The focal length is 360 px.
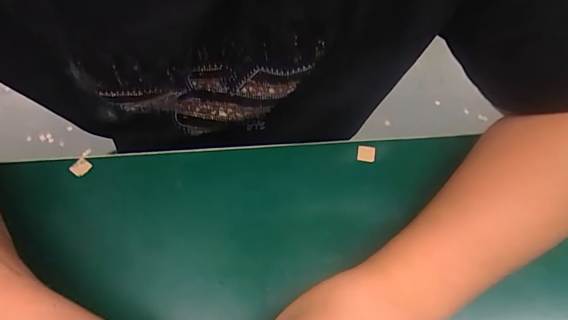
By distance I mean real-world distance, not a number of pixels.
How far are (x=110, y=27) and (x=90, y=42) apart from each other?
0.02m

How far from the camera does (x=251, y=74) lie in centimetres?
26.9

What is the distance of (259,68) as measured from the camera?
0.26 metres

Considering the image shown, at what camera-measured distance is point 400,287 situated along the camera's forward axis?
0.22 meters

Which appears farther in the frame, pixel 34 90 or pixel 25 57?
pixel 34 90

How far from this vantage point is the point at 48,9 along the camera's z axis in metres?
0.21

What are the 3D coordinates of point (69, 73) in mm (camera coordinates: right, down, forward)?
(-150, -61, 255)

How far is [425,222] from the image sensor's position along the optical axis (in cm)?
25.3

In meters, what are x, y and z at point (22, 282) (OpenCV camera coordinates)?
(-0.149, 0.070, 0.208)

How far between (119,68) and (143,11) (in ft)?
0.15

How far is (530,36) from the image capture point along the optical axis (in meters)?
0.23

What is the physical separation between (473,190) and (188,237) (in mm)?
222

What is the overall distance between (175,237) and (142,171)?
71 millimetres

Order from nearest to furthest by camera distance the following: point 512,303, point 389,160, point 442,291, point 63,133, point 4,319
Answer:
point 4,319 < point 442,291 < point 512,303 < point 389,160 < point 63,133

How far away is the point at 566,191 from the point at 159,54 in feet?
0.92

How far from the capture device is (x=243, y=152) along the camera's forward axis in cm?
34.3

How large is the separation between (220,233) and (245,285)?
0.05 m

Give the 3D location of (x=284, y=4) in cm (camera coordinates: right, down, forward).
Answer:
(0.0, -9.3, 21.7)

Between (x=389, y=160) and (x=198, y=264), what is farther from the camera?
(x=389, y=160)

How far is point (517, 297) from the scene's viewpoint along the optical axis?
0.912 feet

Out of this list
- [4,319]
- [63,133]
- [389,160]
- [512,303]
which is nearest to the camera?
[4,319]

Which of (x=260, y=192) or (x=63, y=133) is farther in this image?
(x=63, y=133)

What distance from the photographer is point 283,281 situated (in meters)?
0.28
